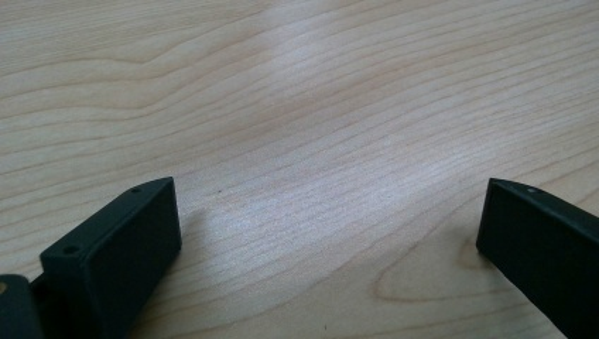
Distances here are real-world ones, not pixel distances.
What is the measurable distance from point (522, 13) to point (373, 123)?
0.100 m

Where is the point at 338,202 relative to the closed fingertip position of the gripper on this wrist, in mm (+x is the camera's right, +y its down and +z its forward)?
(3, 3, -11)

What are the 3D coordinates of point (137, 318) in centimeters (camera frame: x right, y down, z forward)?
(-4.6, 4.3, 8.7)

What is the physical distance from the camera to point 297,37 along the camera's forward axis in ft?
0.450

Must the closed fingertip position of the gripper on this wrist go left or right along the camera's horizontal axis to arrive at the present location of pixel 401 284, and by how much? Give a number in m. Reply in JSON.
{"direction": "right", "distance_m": 0.021}

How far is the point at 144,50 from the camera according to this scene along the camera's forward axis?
13.4cm

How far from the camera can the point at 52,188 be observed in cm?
10.5

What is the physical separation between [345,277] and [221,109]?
76 mm

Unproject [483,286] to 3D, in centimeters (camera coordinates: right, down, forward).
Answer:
(5.4, 3.4, 9.0)

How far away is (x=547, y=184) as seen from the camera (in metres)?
0.105

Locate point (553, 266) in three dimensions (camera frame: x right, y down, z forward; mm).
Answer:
(53, 20, 63)

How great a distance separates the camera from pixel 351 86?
124mm

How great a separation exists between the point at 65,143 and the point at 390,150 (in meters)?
0.120

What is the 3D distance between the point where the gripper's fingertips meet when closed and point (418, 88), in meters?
0.057

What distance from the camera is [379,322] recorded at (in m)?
0.086

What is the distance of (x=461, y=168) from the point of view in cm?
10.7

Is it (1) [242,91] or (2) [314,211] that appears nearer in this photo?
(2) [314,211]

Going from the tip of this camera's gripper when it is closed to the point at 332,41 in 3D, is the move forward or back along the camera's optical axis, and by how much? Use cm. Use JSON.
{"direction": "forward", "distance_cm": 2.2}

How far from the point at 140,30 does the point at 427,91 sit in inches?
5.11

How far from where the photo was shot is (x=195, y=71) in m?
0.128

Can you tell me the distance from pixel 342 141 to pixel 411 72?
0.150ft

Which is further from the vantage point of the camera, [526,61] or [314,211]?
[526,61]

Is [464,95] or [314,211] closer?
[314,211]

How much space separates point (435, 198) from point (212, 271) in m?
0.076

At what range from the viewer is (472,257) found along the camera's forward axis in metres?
0.094
